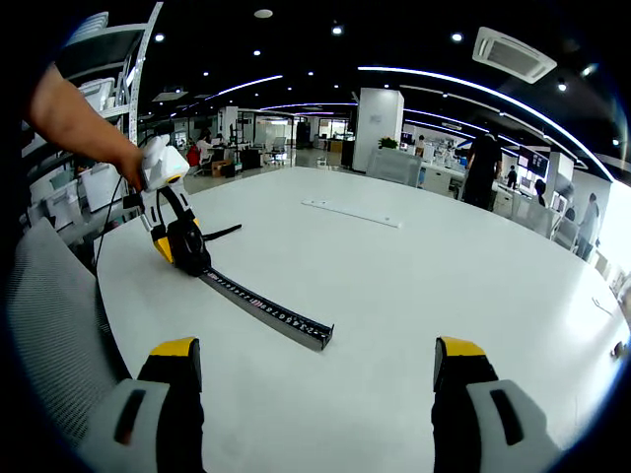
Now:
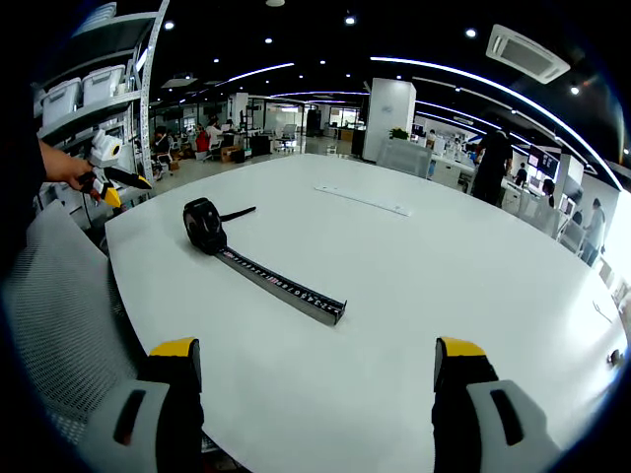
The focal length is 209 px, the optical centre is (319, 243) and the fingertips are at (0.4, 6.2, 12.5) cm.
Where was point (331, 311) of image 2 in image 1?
[318, 336]
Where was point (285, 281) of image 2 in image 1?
[269, 304]
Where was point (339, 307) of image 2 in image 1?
[326, 332]
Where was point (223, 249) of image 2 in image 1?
[207, 270]
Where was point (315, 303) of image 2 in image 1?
[301, 327]
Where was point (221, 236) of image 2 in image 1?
[204, 256]
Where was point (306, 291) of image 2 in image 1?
[291, 314]
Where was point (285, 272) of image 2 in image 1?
[268, 296]
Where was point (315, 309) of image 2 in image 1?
[301, 334]
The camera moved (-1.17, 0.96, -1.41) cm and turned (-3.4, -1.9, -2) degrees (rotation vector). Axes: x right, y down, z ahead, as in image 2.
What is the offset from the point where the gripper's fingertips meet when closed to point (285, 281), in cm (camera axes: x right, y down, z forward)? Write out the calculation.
Match in image 1: (269, 304)
Lens distortion: too large to triangulate
Depth ≈ 26.8 cm
Right of the camera = (x - centre x) × depth / focal length = (285 - 319) × 26.8 / 209 = -4.4 cm
Down from the camera = (y - centre y) × depth / focal length = (281 - 243) × 26.8 / 209 = 4.9 cm
Offset = (right, down, depth) - fingertips = (-4.4, 4.9, 26.8) - (0.4, 6.2, 12.5) = (-4.8, -1.3, 14.3) cm
Would closing now pinch that exact spot? no
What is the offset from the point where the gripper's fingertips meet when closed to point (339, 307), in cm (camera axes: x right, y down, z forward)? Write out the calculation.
Match in image 1: (326, 332)
Lens distortion: too large to triangulate
Depth ≈ 23.1 cm
Right of the camera ≈ 2.4 cm
Down from the camera ≈ 7.4 cm
Offset = (right, down, depth) - fingertips = (2.4, 7.4, 23.1) - (0.4, 6.2, 12.5) = (2.0, 1.2, 10.6) cm
Would closing now pinch that exact spot? no
